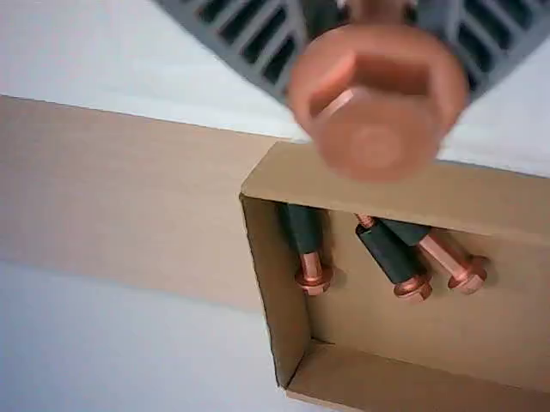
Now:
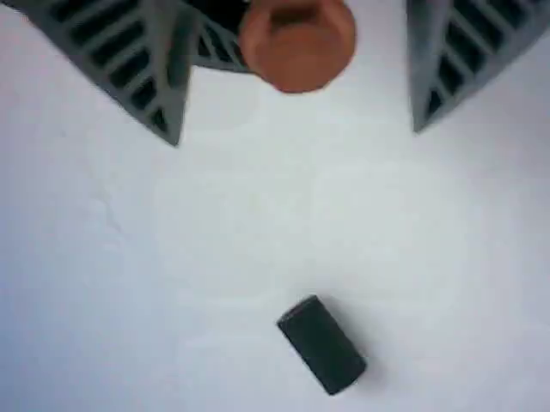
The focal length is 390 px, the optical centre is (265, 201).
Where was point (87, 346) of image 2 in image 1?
out of view
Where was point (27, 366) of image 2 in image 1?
out of view
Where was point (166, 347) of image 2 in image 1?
out of view
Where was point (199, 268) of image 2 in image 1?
out of view
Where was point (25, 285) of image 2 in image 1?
out of view
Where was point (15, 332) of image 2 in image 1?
out of view
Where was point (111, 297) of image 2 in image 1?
out of view
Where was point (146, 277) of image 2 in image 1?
out of view
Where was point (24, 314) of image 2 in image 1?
out of view
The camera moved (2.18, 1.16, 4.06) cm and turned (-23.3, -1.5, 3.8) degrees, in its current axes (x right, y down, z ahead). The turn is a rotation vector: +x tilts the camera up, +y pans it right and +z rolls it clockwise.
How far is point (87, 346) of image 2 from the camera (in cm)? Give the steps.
In image 1: out of view, so can't triangulate
Depth by eye ≈ 21.9 cm
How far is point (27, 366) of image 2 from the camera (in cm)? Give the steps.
In image 1: out of view, so can't triangulate
Depth by eye ≈ 20.7 cm
